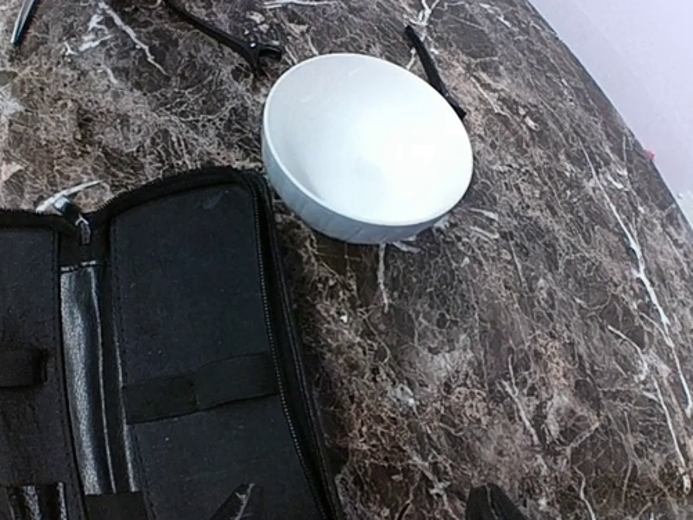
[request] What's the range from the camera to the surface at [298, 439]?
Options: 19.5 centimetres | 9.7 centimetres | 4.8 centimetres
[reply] 19.5 centimetres
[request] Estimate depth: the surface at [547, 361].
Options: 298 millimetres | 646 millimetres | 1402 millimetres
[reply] 298 millimetres
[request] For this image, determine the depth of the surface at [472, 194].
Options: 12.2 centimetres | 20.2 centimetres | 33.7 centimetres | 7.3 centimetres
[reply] 33.7 centimetres
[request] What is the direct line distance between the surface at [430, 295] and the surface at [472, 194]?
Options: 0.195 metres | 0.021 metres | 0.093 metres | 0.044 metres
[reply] 0.093 metres
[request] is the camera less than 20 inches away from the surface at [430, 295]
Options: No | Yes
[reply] Yes
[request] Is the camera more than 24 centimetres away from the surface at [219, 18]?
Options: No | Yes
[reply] Yes
